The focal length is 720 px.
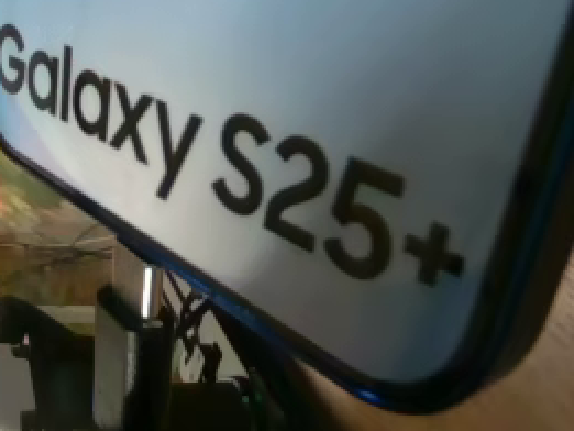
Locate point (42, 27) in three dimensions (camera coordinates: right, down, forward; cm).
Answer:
(-2.9, -2.2, 8.0)

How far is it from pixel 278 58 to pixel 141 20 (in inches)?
0.71

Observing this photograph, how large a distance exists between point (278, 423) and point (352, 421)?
0.043 metres

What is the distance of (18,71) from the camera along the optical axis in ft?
0.283

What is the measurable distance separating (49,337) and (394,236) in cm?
36.2

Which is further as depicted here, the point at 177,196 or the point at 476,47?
the point at 177,196

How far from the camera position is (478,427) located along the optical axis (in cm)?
32.6

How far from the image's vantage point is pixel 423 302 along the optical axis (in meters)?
0.053

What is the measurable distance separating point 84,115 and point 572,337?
0.836 feet

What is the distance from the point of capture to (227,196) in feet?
0.210

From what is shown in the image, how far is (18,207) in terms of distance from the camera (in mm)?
2454

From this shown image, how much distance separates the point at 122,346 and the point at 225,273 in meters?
0.029

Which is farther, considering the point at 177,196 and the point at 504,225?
the point at 177,196

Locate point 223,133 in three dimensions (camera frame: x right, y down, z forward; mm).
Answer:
(-6, -7, 63)

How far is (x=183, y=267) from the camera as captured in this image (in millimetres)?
70

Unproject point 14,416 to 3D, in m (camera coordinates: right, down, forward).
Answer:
(-0.133, 0.099, 0.333)

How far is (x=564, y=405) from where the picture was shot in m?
0.293

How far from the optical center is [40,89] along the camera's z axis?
0.083 metres

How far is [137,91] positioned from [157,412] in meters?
0.042

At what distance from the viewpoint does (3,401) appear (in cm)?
33.6
